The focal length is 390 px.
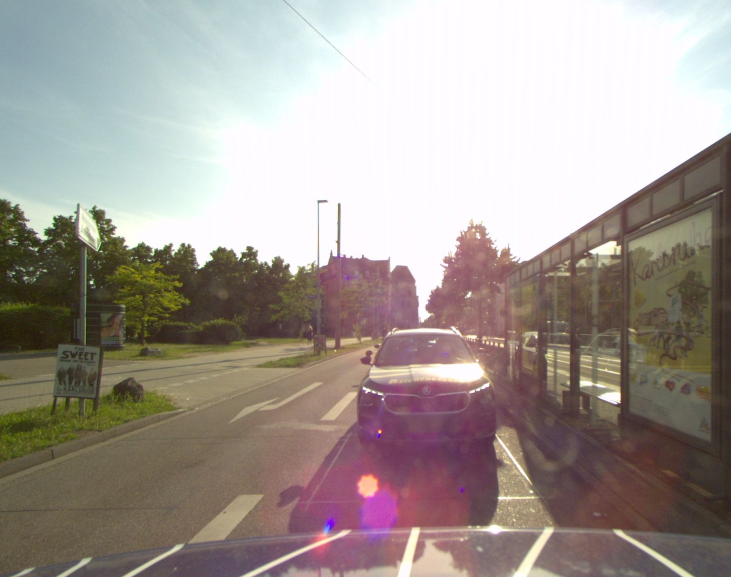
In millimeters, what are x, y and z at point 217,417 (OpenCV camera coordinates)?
(-2862, 2593, 8048)

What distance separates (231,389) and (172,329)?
3070 centimetres

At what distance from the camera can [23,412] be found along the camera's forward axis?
8171 millimetres

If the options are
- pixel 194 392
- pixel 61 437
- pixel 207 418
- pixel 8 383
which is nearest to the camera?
pixel 61 437

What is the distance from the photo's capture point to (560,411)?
6.31m

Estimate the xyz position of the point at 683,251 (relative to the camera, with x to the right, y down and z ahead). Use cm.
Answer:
(251, -30, 284)

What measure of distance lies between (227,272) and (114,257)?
13.5 metres

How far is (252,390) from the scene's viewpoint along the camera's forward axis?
1134 centimetres

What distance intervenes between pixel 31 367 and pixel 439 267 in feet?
53.1

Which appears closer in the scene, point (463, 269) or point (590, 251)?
point (590, 251)

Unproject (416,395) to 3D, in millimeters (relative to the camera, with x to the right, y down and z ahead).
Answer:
(615, 1240, 4377)

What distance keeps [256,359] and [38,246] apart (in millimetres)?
36642

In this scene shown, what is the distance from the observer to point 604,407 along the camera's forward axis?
456cm

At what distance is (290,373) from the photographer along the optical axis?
15.3 m

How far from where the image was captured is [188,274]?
5142 centimetres

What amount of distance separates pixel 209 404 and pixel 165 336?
33.6 metres

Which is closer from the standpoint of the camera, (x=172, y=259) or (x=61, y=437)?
(x=61, y=437)

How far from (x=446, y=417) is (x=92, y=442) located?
5.26 m

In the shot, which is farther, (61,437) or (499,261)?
(499,261)

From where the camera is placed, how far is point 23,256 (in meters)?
38.8

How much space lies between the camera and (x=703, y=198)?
8.73 feet

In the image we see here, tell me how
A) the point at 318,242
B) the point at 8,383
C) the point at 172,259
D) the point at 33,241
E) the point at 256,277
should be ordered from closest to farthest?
the point at 8,383 < the point at 318,242 < the point at 33,241 < the point at 172,259 < the point at 256,277

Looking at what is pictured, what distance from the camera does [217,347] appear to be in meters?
29.3
